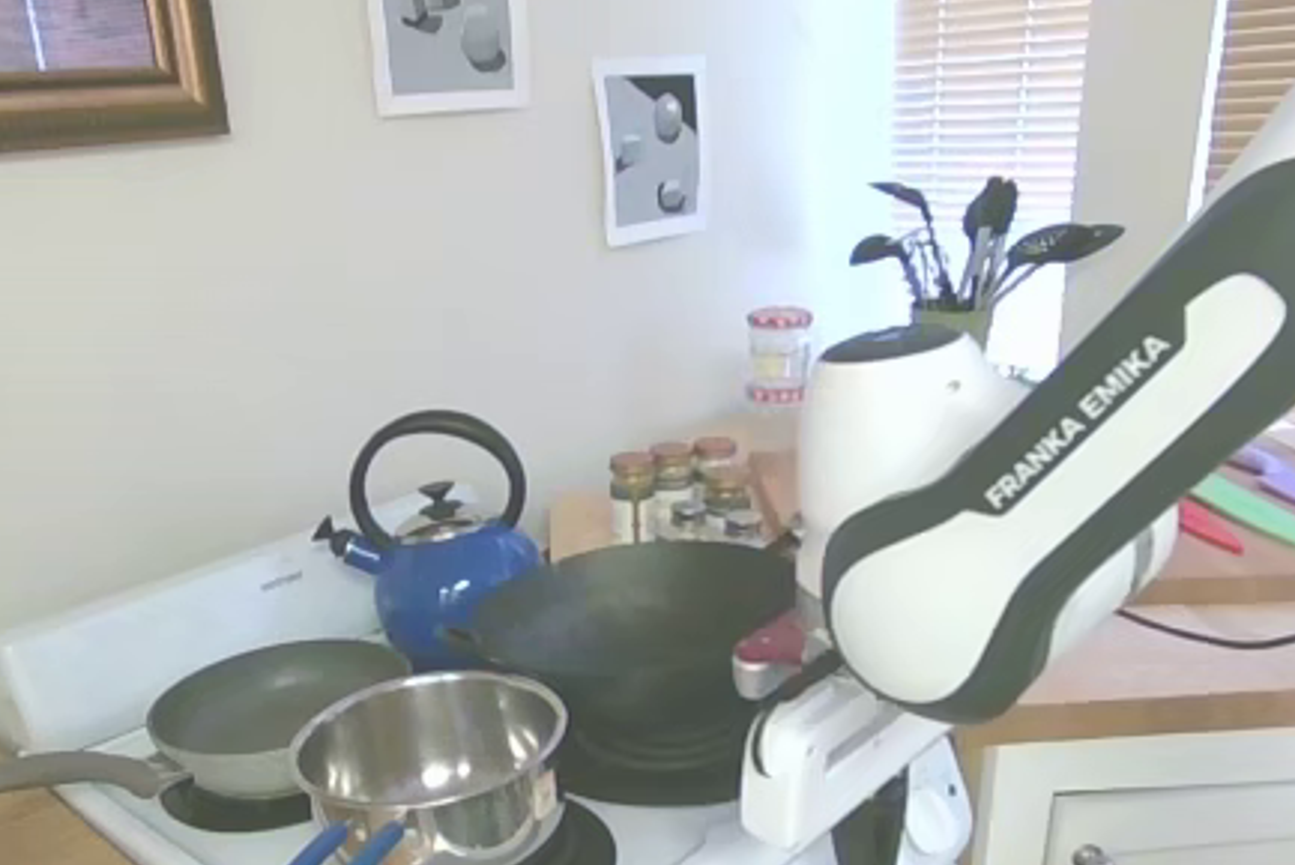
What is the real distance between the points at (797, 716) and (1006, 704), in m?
0.14
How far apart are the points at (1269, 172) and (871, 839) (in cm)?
43.1
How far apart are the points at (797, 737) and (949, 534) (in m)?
0.18
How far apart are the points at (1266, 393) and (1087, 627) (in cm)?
14.3
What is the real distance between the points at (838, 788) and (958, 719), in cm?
15.3
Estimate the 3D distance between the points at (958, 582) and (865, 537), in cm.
4.4
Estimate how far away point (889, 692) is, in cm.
48.6
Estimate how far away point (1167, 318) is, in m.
0.38
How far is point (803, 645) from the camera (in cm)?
63.9
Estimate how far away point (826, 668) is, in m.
0.61
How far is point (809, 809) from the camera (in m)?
0.61
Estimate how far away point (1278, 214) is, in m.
0.35
